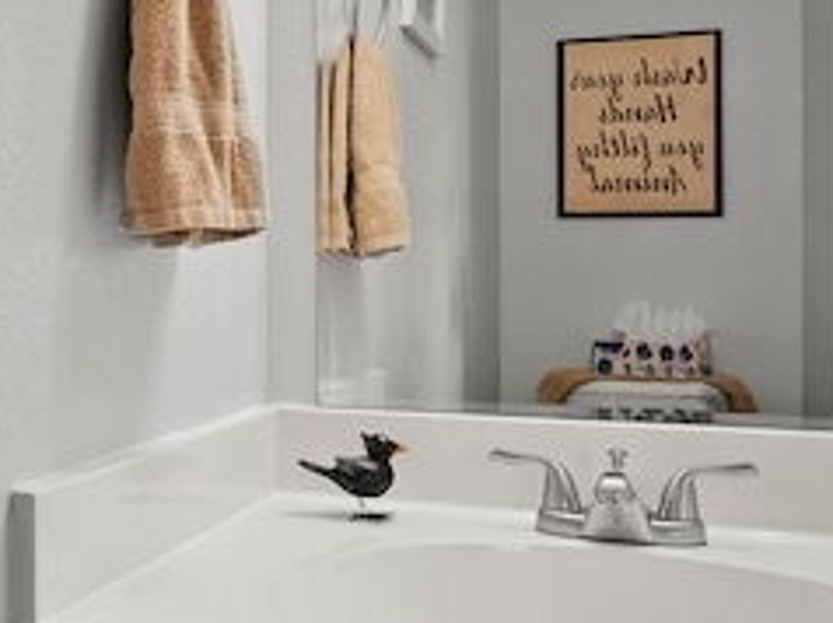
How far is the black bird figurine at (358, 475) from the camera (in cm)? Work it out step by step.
Endpoints: (297, 462), (395, 462)
Real size: about 11.5 cm
Size in pixels = 395 - 297 = 98 px
Focal length: about 1120 px
Depth = focal length * real size / size in pixels = 1120 * 11.5 / 98 = 131.4 cm
